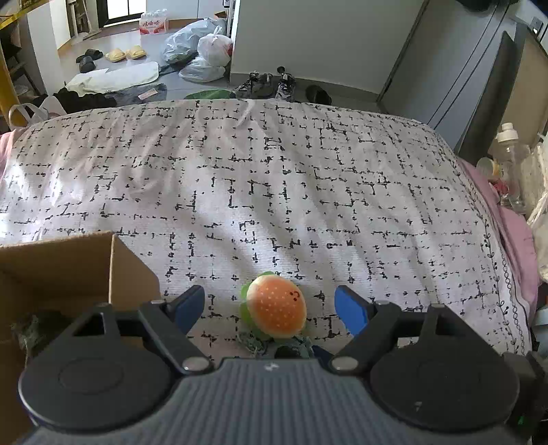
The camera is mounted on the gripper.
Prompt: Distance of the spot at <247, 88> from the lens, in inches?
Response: 42.0 in.

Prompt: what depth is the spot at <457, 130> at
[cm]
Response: 83.0 cm.

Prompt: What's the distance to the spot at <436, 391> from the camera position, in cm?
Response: 4.2 cm.

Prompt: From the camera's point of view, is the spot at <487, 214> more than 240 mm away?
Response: Yes.

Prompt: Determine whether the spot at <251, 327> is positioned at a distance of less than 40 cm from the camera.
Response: Yes.

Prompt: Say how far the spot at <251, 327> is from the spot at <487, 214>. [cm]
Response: 42.9 cm.

